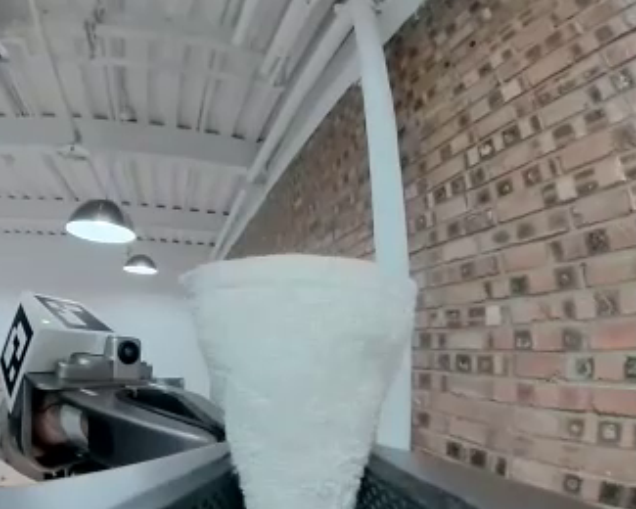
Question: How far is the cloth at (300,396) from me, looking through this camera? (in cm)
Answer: 6.7 centimeters

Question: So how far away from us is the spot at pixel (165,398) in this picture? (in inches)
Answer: 6.7 inches

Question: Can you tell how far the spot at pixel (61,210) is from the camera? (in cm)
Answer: 297.7 centimeters

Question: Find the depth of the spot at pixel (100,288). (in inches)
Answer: 143.8 inches

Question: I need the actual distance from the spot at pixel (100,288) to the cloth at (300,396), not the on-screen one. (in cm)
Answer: 476.0 centimeters

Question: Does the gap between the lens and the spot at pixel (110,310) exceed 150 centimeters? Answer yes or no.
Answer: yes

